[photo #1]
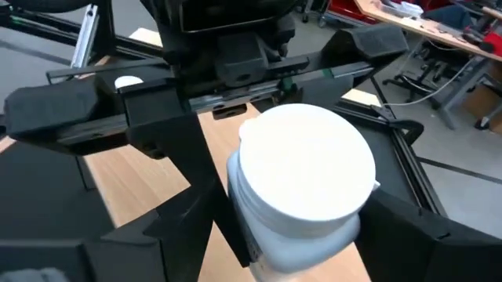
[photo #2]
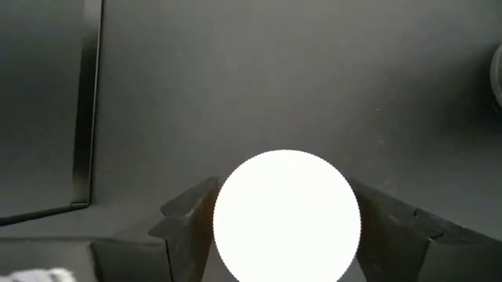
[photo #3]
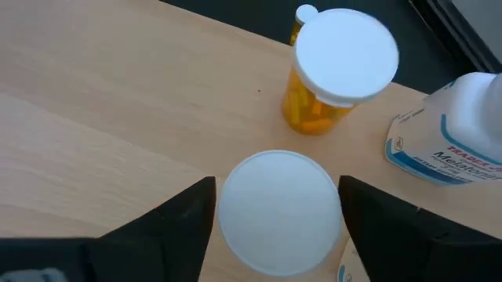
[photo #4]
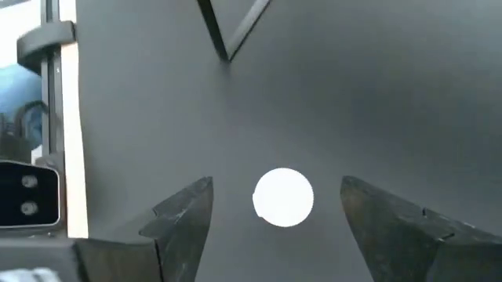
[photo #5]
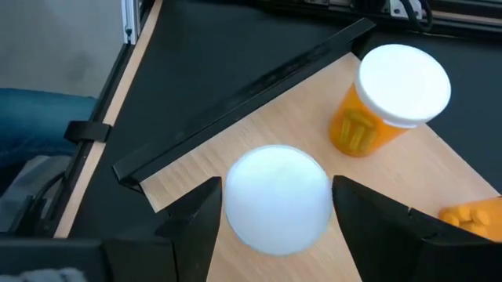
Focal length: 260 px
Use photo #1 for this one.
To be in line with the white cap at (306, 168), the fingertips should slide 0.5 centimetres right.
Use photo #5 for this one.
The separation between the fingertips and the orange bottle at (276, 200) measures 1.1 centimetres.
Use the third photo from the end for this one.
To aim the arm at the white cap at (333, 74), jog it 2.4 centimetres right and 4.5 centimetres up.
